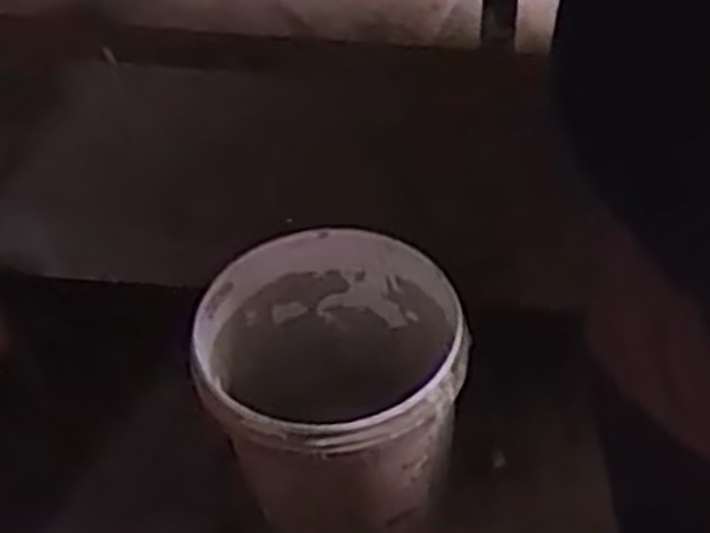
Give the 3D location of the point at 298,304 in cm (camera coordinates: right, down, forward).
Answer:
(-6.7, 5.1, 137.0)

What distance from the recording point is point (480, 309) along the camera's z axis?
52.60 inches

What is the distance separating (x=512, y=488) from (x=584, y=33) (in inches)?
27.87

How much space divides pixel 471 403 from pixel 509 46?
1.770ft

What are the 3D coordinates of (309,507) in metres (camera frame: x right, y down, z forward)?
(-0.057, 0.327, 1.404)

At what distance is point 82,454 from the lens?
1.48 metres

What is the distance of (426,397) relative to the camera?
1.12 meters

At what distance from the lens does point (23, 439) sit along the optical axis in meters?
1.49

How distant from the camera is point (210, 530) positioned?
1437 millimetres

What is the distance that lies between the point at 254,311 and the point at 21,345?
332 mm

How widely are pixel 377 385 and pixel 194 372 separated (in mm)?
309

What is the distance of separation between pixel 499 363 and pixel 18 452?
0.65m

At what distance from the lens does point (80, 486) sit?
58.10 inches

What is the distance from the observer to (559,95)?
1104 mm

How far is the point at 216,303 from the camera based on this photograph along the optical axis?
50.48 inches

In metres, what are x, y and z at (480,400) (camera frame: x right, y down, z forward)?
(0.177, 0.189, 1.428)

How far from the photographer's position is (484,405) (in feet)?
4.69

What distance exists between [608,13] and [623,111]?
12.2 cm
